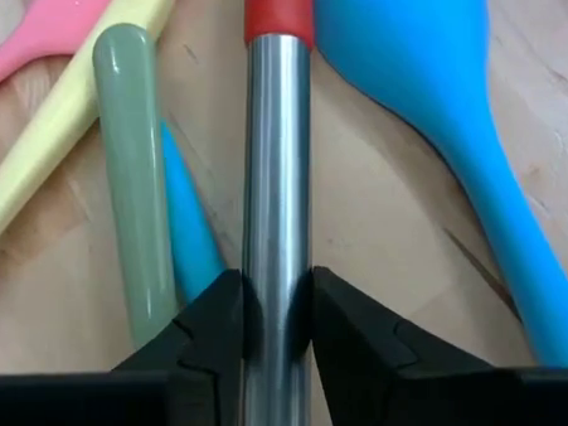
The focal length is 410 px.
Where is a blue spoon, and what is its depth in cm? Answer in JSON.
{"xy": [402, 46], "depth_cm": 12.6}
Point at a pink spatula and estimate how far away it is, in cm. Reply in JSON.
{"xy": [52, 32], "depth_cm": 14.9}
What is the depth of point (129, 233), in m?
0.115
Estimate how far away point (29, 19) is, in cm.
15.2
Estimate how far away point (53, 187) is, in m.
0.139
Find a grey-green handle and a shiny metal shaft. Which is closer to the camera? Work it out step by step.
Grey-green handle: at (125, 46), depth: about 12.1 cm
Shiny metal shaft: at (276, 266), depth: about 10.0 cm
Depths: 10.0 < 12.1
Answer: shiny metal shaft
